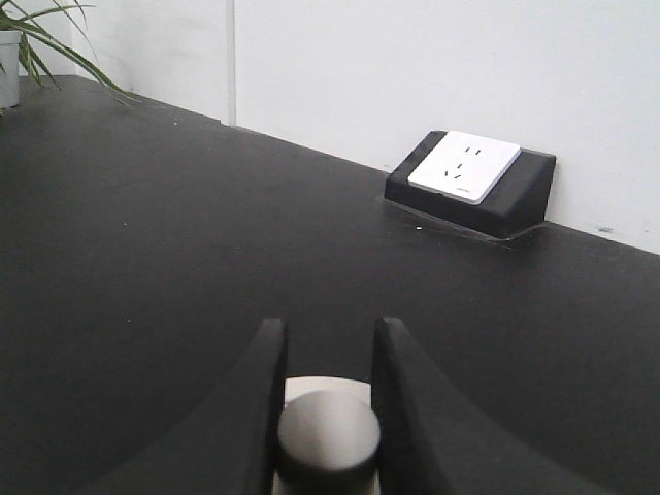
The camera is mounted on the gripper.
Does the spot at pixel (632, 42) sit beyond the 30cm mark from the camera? Yes.
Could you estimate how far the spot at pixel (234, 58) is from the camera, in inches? 33.7in.
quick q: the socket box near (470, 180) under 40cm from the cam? No.
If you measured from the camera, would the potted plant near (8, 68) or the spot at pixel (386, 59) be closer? The spot at pixel (386, 59).
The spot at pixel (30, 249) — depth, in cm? 40.6cm.
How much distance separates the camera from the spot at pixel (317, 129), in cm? 75.2cm.
